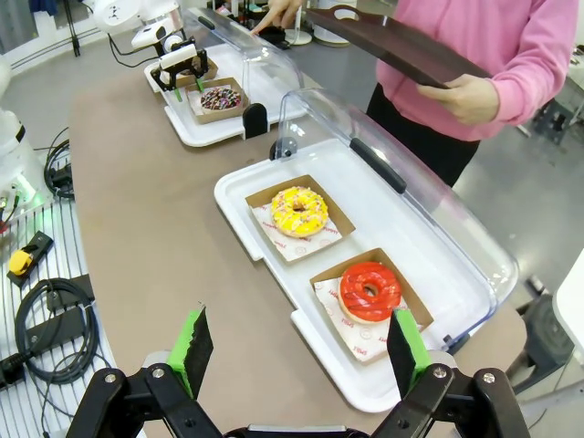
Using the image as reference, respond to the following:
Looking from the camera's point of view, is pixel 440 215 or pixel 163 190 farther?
pixel 163 190

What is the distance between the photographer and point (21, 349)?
0.482 m

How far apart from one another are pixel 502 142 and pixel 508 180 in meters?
0.488

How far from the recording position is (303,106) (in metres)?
0.470

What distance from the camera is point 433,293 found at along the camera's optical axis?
1.613ft

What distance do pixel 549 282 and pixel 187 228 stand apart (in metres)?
2.061

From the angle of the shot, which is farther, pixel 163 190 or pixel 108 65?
pixel 108 65

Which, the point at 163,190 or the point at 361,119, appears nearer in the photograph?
the point at 361,119

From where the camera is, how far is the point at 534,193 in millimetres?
2010

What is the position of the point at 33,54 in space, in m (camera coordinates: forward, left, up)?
(2.632, 3.068, 2.035)

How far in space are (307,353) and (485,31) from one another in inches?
25.04

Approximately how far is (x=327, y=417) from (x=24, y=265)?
0.710m

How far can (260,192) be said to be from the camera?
552 millimetres

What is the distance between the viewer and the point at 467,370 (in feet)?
1.372

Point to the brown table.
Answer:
(156,202)

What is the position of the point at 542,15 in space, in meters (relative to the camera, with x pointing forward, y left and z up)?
(0.364, -0.433, 0.365)

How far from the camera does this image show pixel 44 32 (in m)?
2.530

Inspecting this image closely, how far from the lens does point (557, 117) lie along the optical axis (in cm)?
248.0
